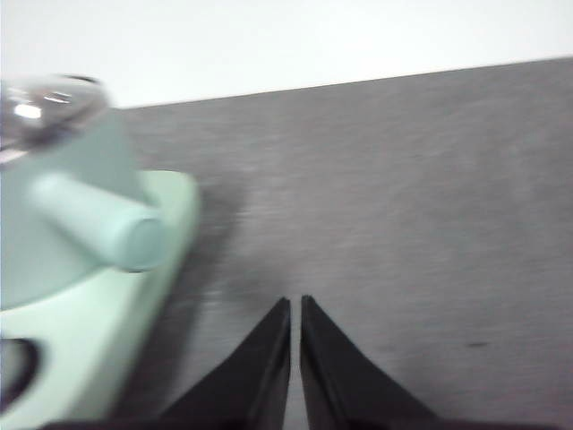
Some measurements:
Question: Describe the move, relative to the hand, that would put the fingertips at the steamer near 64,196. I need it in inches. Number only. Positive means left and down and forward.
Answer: (4.7, -0.2, 3.8)

